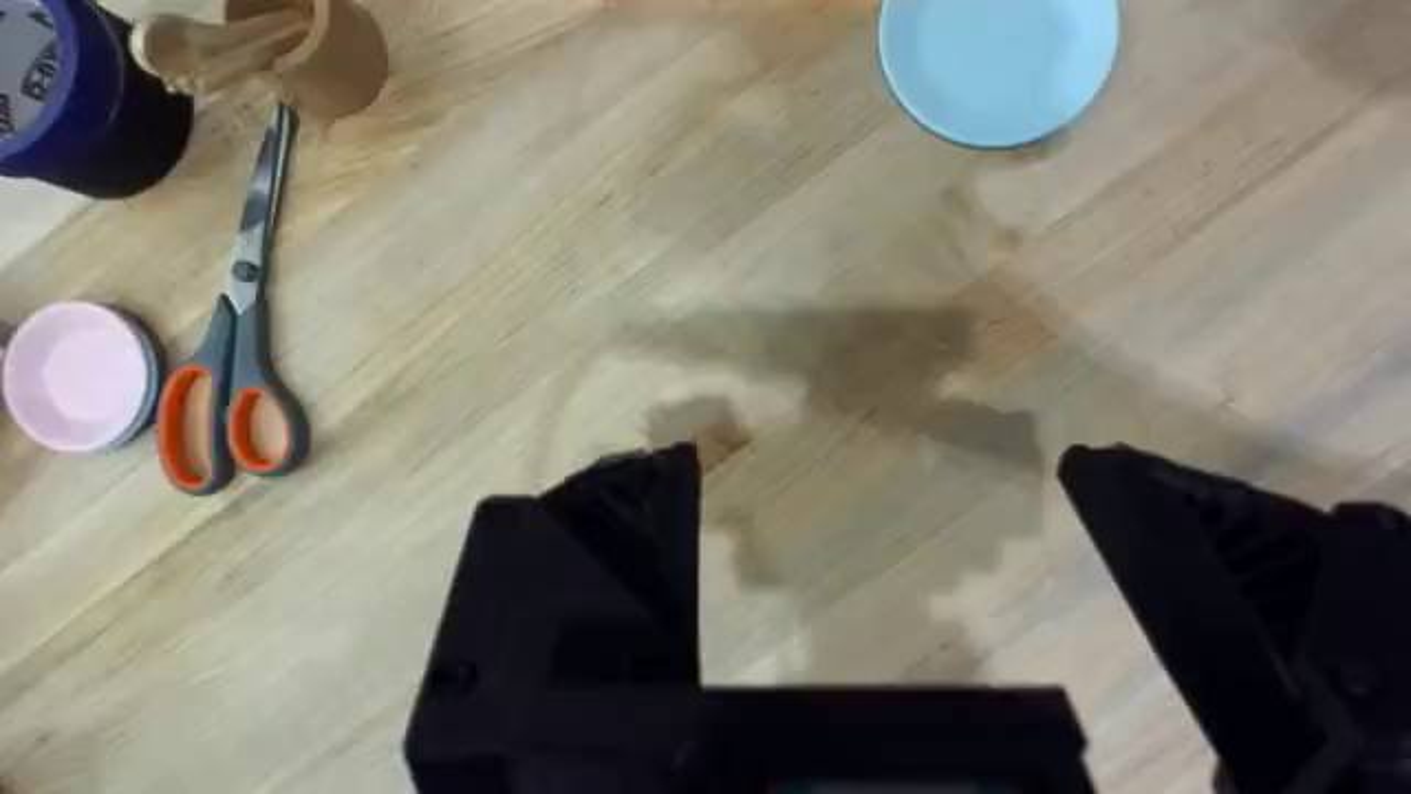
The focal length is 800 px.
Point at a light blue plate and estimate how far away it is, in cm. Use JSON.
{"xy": [997, 60], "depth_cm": 39.7}
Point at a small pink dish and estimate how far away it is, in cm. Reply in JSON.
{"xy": [78, 376], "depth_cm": 42.9}
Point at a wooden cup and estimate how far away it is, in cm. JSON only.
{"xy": [289, 47], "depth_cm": 37.9}
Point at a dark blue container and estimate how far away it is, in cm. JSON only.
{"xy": [67, 100], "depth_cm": 36.5}
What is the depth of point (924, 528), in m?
0.40
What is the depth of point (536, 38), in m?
0.42
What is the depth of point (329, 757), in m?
0.42
